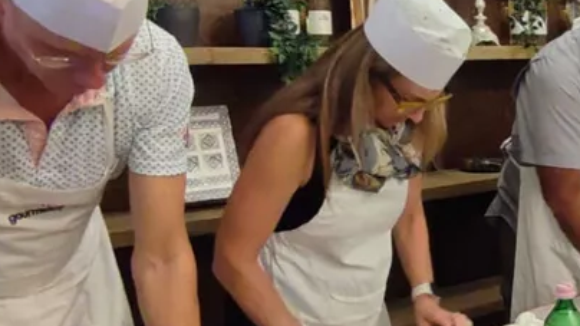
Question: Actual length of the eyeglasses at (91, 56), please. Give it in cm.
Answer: Roughly 15.1 cm.

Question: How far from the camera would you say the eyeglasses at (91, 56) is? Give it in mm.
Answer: Roughly 1117 mm.

